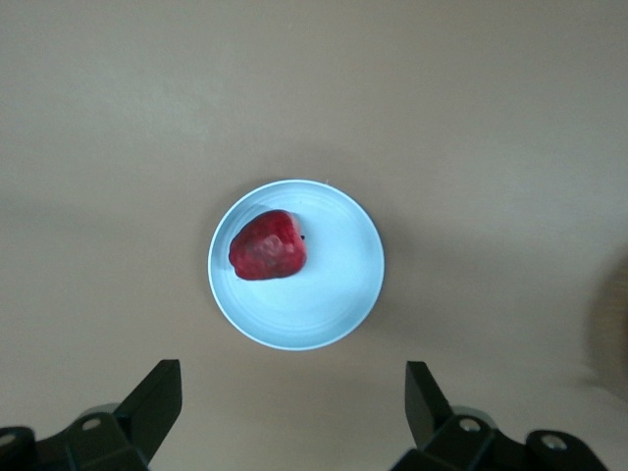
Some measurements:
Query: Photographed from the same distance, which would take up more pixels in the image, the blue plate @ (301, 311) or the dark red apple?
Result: The blue plate
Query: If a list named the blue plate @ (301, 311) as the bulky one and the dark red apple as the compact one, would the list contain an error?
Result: No
